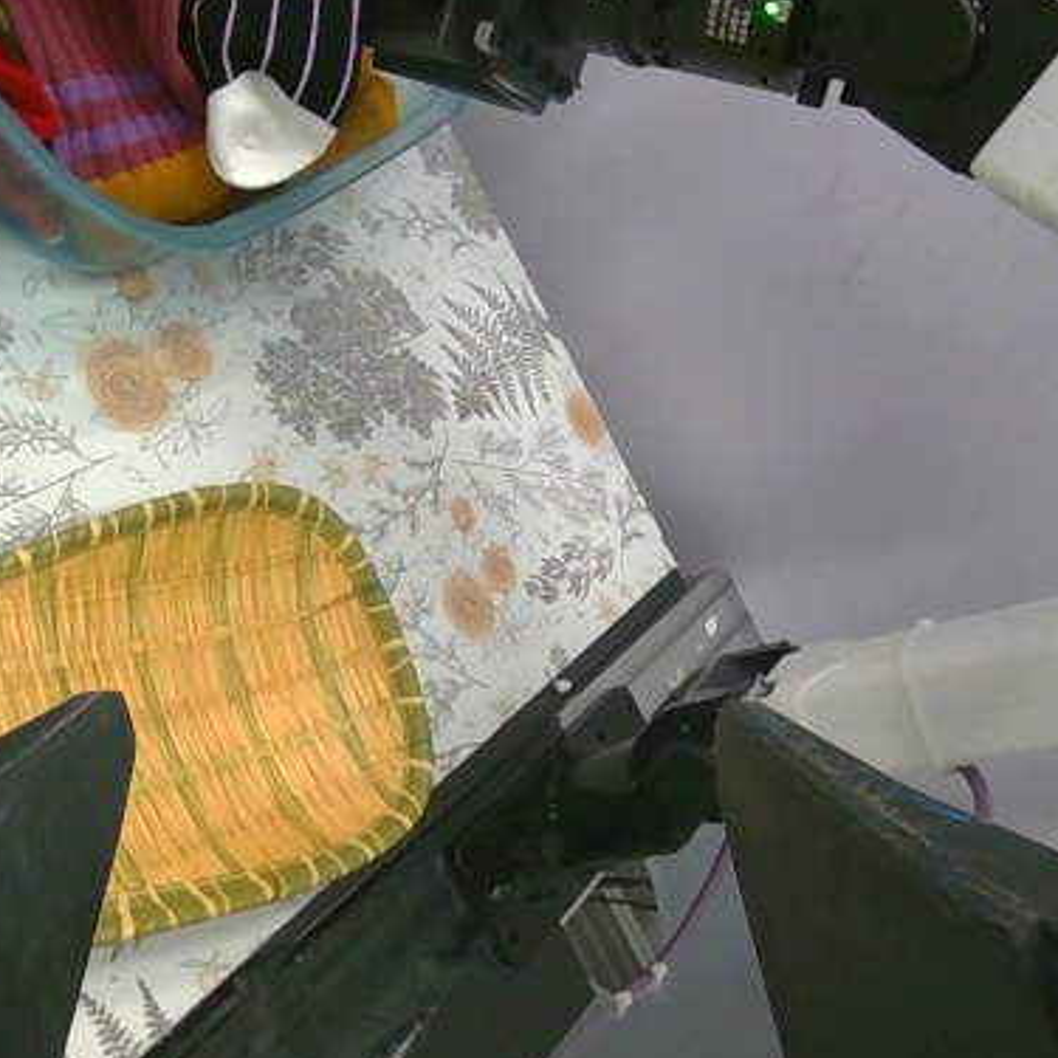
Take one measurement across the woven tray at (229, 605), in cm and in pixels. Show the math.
Physical size ~ 15.7 cm
Opposite edges: (117, 514), (264, 902)
Apparent size = sqrt((264 - 117)**2 + (902 - 514)**2) = 415 px
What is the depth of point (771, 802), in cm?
12.3
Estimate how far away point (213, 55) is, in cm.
45.1
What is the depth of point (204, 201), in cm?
47.5
